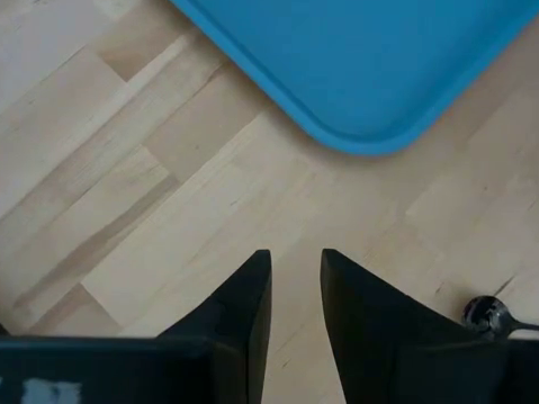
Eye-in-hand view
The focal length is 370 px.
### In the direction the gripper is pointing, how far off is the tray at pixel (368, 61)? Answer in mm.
234 mm

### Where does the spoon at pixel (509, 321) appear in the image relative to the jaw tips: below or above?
below

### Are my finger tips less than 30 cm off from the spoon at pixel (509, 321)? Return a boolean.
true

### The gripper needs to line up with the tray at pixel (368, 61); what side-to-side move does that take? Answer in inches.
3.2 in to the right

